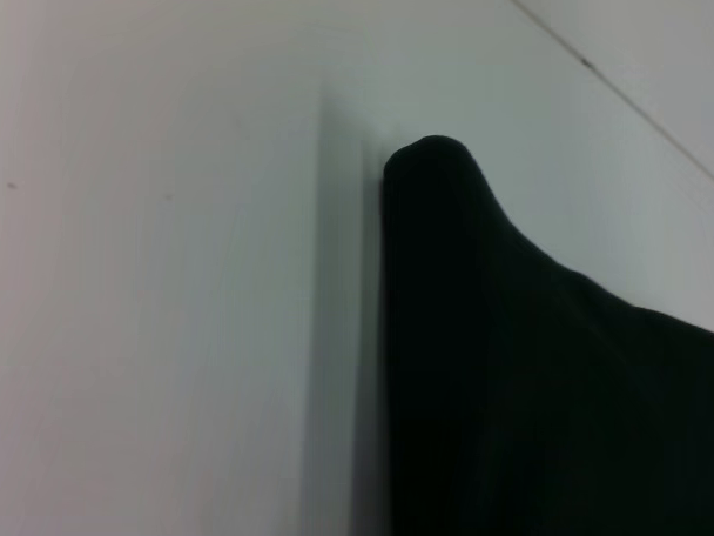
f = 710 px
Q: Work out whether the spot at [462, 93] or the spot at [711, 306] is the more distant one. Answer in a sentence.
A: Of the two, the spot at [462, 93] and the spot at [711, 306], the farther is the spot at [711, 306].
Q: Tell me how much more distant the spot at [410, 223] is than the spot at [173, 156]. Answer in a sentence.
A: The depth of the spot at [410, 223] minus the depth of the spot at [173, 156] comes out to 60 millimetres.
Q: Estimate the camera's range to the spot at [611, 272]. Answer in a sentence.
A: The picture puts the spot at [611, 272] at a depth of 372 millimetres.
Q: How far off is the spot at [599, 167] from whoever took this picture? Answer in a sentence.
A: The depth of the spot at [599, 167] is 401 millimetres.
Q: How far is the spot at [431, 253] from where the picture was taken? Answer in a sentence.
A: The camera is separated from the spot at [431, 253] by 233 millimetres.
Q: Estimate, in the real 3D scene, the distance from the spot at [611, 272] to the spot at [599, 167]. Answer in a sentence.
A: The 3D distance between the spot at [611, 272] and the spot at [599, 167] comes to 65 millimetres.
